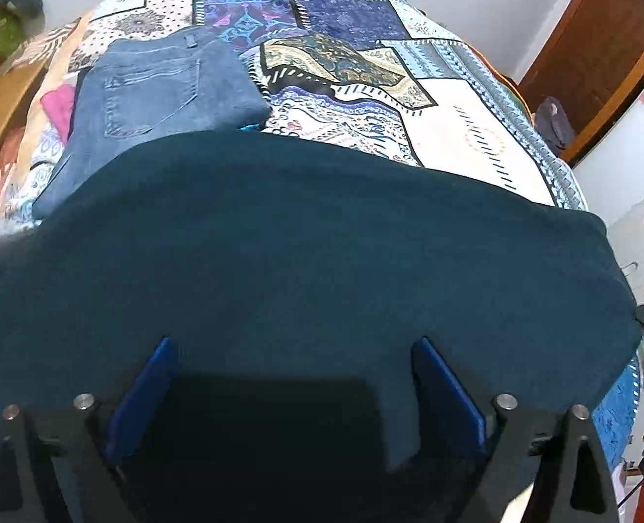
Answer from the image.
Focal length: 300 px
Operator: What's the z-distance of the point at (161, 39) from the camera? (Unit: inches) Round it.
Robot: 12 inches.
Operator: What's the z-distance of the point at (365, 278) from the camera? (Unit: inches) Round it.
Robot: 6 inches.
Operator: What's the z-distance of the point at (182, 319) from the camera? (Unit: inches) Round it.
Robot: 5 inches.
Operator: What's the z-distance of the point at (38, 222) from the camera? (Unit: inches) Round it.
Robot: 7 inches.
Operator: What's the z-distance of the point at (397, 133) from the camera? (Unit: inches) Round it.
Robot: 11 inches.
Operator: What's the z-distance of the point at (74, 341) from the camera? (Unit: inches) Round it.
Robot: 4 inches.
